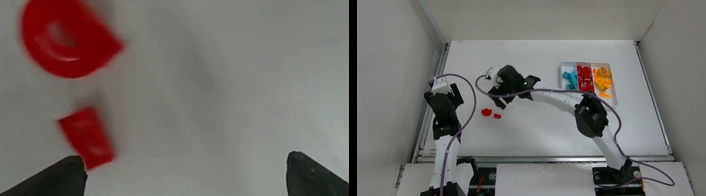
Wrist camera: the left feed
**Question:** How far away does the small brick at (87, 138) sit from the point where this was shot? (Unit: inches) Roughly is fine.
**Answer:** Roughly 9 in

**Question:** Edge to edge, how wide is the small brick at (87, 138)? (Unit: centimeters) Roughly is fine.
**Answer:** Roughly 2 cm

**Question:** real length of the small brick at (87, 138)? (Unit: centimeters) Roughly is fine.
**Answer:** Roughly 3 cm

